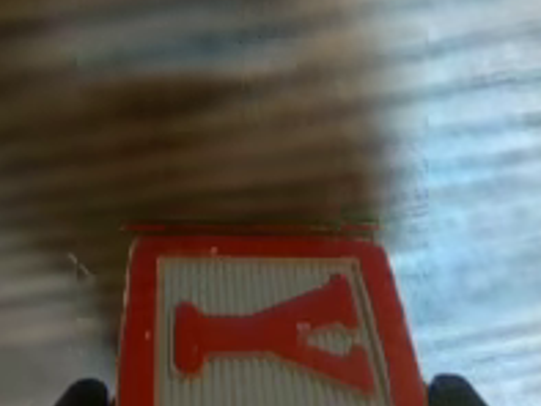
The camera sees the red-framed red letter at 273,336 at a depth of 0.093 m.
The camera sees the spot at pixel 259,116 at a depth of 0.097 m.
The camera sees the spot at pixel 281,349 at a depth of 0.092 m.
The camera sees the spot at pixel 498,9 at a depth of 0.090 m.
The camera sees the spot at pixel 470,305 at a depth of 0.116 m.
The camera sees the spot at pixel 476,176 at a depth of 0.104 m.
